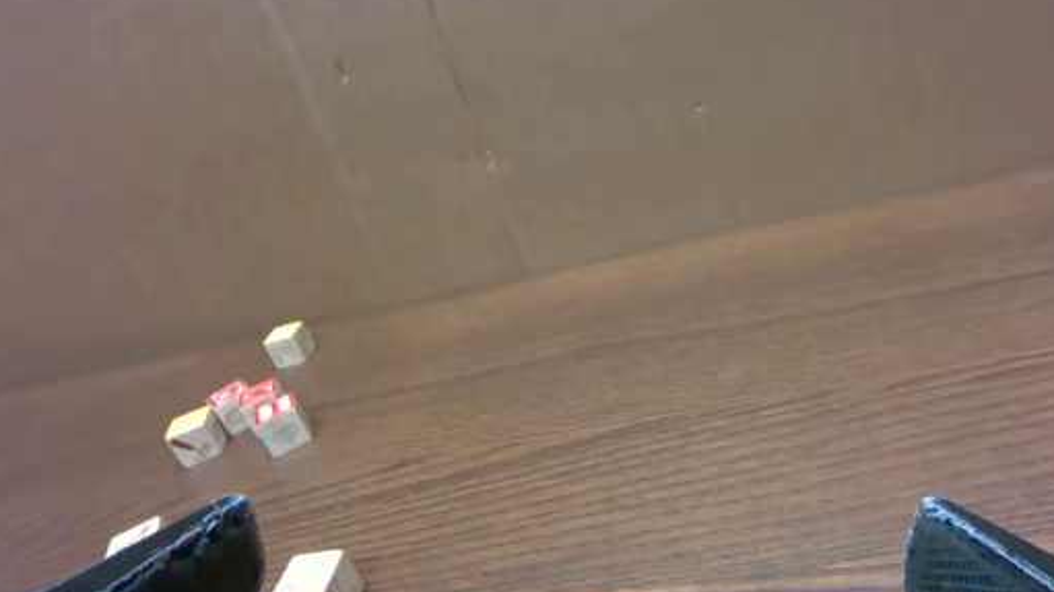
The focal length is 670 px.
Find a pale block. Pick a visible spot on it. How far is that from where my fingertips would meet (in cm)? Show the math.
Where the fingertips would meet: pixel (578, 533), depth ≈ 9.5 cm
Pale block: pixel (194, 436), depth ≈ 50.6 cm
Forward = object depth − fingertip depth = 50.6 − 9.5 = 41.1 cm
Right of the fingertips ≈ -29.3 cm
Down from the fingertips ≈ 7.8 cm
Distance = √(forward² + right² + down²) = √(41.1² + (-29.3)² + 7.8²) = 51.1 cm
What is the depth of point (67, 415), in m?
0.684
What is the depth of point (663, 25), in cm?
54.0
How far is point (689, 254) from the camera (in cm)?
59.8
